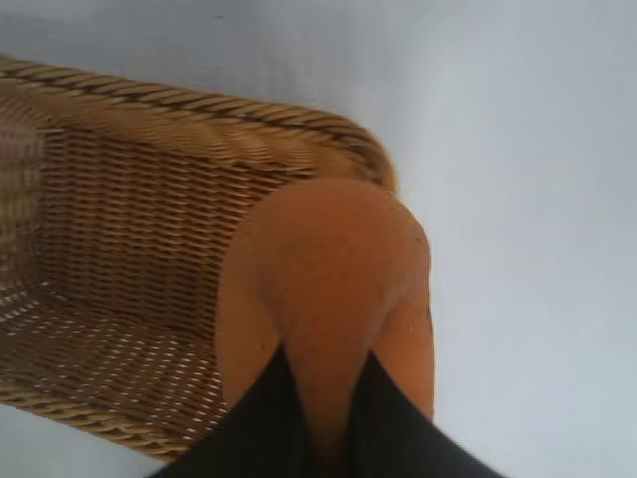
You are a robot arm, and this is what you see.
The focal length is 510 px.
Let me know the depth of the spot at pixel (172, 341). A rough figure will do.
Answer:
34 cm
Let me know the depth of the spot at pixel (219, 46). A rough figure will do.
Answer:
32 cm
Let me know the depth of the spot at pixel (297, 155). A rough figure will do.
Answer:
28 cm
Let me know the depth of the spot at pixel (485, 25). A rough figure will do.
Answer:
30 cm
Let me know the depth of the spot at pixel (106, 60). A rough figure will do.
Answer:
34 cm
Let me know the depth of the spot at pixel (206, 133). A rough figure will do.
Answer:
27 cm
